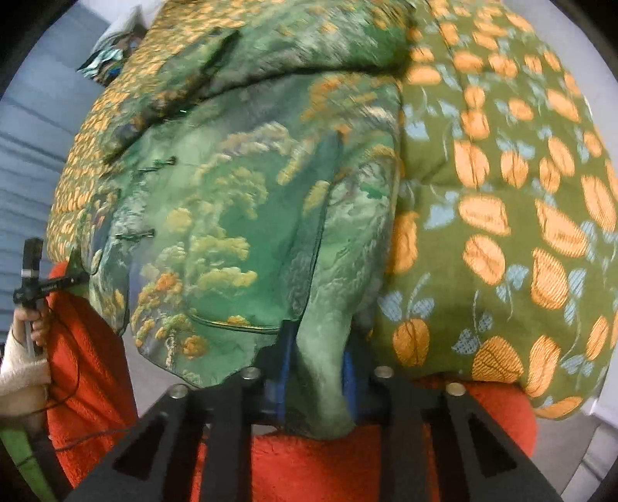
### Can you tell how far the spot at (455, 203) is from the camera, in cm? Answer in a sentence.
In this image, the depth of the spot at (455, 203) is roughly 13.0 centimetres.

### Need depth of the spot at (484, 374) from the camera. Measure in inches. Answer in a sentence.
The spot at (484, 374) lies at roughly 3.7 inches from the camera.

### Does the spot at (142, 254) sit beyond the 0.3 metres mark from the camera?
no

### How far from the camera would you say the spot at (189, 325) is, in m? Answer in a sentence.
From the lens, the spot at (189, 325) is about 0.168 metres away.

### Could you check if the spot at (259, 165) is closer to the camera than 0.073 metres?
no

